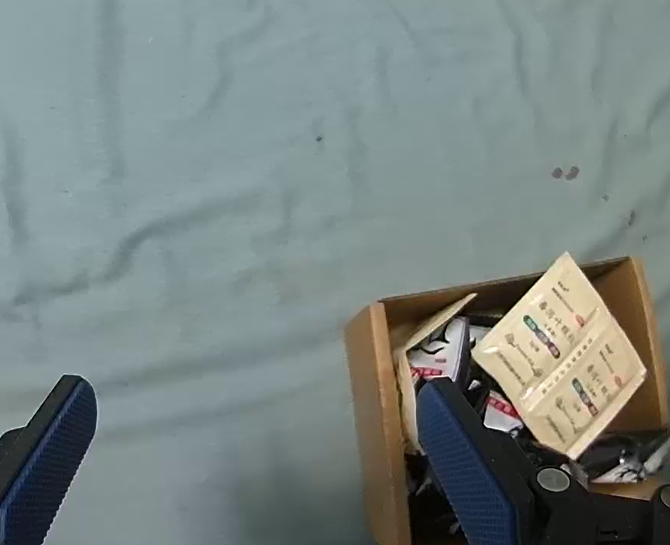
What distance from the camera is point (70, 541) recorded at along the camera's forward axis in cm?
23.1

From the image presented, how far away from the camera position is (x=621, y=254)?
1.030 ft

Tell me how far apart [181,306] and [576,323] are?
22.4cm

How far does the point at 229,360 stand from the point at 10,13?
382 mm

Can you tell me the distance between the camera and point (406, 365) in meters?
0.214

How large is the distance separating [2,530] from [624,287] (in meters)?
0.300

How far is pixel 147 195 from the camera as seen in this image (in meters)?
0.288

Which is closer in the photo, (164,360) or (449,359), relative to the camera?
(449,359)

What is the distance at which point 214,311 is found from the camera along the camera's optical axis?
0.276m

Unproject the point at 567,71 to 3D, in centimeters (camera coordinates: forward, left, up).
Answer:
(34.9, -20.9, 16.7)

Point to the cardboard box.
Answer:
[371,420]

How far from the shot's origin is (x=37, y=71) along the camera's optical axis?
30.2 cm

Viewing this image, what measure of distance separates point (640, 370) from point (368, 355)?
0.152 m

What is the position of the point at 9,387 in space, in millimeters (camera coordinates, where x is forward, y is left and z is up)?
(248, 208, -79)

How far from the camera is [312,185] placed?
0.988ft

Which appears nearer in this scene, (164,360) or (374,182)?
(164,360)

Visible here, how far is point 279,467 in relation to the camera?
259mm

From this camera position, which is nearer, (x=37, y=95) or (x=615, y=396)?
(x=615, y=396)
